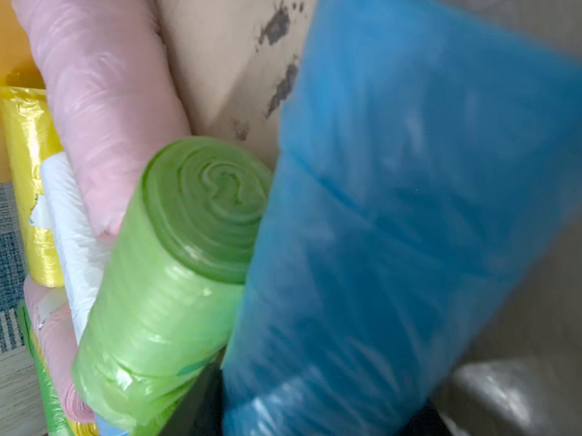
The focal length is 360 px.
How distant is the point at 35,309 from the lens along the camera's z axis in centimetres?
27.8

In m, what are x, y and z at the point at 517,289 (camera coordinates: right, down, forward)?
(0.050, 0.014, 0.079)

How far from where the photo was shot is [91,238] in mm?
201

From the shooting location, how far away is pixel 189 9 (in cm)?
14.2

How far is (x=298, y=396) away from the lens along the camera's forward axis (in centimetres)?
7.5

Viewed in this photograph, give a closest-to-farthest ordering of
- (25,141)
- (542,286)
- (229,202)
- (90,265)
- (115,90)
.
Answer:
(542,286) → (229,202) → (115,90) → (90,265) → (25,141)

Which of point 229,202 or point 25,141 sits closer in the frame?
point 229,202

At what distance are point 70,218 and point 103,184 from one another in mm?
87

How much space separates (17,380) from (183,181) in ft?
2.630

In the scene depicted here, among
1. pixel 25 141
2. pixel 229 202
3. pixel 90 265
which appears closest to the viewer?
pixel 229 202

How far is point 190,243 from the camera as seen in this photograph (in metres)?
0.090

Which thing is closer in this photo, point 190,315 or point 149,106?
point 190,315

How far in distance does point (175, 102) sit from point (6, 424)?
77.8 cm

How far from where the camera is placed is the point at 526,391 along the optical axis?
8.3 centimetres

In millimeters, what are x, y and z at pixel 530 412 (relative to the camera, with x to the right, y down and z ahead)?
(54, 40, 83)

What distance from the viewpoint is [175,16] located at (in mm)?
150

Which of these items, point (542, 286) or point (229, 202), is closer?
point (542, 286)

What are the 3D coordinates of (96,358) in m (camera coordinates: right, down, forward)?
(-0.073, 0.049, 0.144)

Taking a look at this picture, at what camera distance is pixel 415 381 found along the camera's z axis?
0.073m

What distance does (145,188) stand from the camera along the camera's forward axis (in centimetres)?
9.7

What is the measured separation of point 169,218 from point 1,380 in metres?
0.802

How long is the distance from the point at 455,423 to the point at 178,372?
0.087 m

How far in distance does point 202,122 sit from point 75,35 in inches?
2.16
